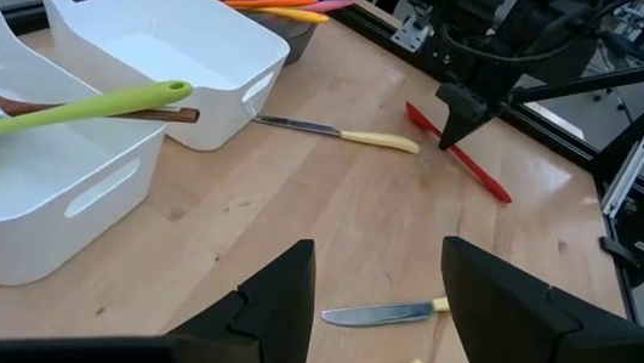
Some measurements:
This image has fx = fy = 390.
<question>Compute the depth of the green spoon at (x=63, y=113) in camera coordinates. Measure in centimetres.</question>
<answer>26.8</answer>
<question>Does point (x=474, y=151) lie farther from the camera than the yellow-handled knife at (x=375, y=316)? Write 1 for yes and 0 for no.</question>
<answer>1</answer>
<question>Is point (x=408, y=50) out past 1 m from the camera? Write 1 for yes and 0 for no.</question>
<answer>0</answer>
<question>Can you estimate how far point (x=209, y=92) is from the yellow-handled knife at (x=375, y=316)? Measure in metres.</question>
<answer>0.226</answer>
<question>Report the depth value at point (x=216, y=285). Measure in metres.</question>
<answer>0.291</answer>
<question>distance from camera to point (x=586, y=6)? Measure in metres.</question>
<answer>0.395</answer>
